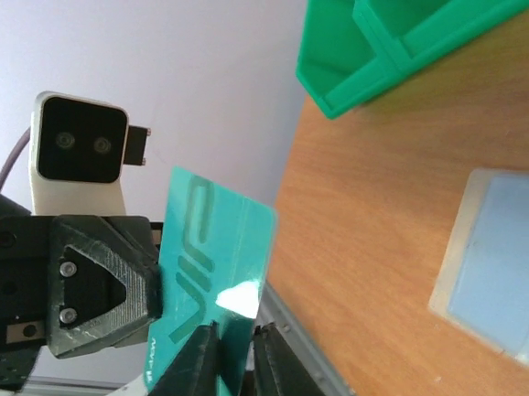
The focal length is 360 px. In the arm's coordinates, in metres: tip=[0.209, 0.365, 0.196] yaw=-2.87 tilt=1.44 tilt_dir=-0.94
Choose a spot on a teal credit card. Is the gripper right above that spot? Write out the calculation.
Teal credit card: at (219, 232)
Going straight down, the gripper lands at: (235, 344)
Offset right in the picture ≈ 0.015 m (measured parallel to the ground, though from here the point appears left of the landing spot)
Offset up in the picture ≈ 0.024 m
Picture right, in the arm's axes = (cos(yaw), sin(yaw)) = (cos(-2.87), sin(-2.87)) = (-0.963, -0.268)
Picture up, in the arm's axes = (-sin(yaw), cos(yaw)) = (0.268, -0.963)
Move = offset right * picture right + offset up * picture up = 0.015 * (-0.963, -0.268) + 0.024 * (0.268, -0.963) = (-0.008, -0.027) m
New position = tip + move = (0.209, 0.365) + (-0.008, -0.027) = (0.201, 0.338) m
Length of the move = sqrt((-0.008)^2 + (-0.027)^2) = 0.028 m
Lined up (within 0.02 m)? 0.028 >= 0.02, so no
